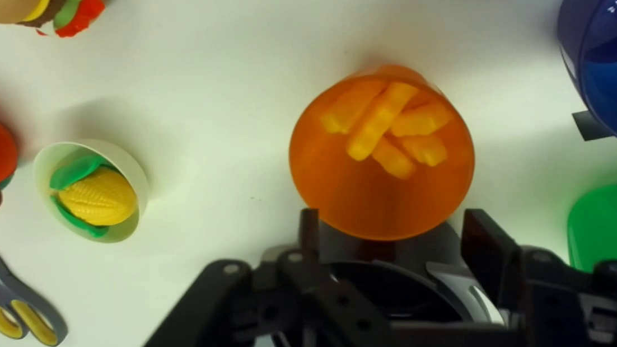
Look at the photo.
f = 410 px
Query: Say the depth of the surface at (453, 345). In millimetres, please. Reply in plain English.
Result: Approximately 89 millimeters.
Query: I'm trying to figure out if the table at (215, 61) or the surface at (421, 20) is closer to the camera. Which? Reply in plain English.
Result: That would be the surface at (421, 20).
Query: Calculate the distance from the pale bowl at (127, 162) to the table at (215, 61). In millimetres, please. Reply in plain English.
Result: Approximately 98 millimeters.
Query: distance camera the pale bowl at (127, 162)
In millimetres, please. Reply in plain English.
Result: Roughly 289 millimeters.
Query: Quick one: depth of the surface at (92, 44), in millimetres? Reply in plain English.
Result: I'd say 272 millimeters.
